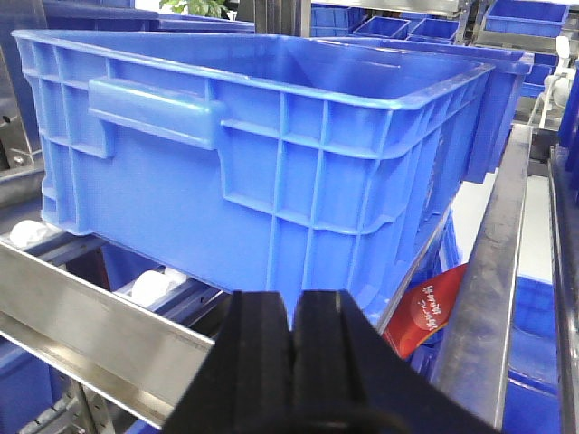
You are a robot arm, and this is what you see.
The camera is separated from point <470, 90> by 44.0cm.
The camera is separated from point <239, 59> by 59.2cm.
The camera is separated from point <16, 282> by 33.2cm.
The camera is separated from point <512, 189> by 55.8cm.
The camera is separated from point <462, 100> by 41.8cm.
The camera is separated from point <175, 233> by 33.4cm.
